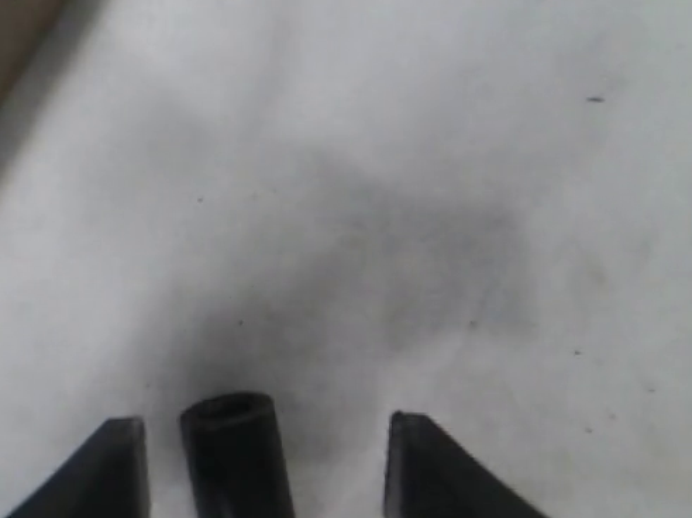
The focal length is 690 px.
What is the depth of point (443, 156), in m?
0.131
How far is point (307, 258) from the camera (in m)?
0.131
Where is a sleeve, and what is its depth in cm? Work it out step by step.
Position in the image: (241, 503)
Edge pixels: (196, 508), (289, 491)
Size in the image = √((289 − 196)² + (508 − 491)²) = 95 px
Real size ≈ 1.7 cm
Distance from the camera = focal length × real size ÷ size in the image = 690 × 1.7 ÷ 95 = 12.3 cm
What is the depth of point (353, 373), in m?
0.134
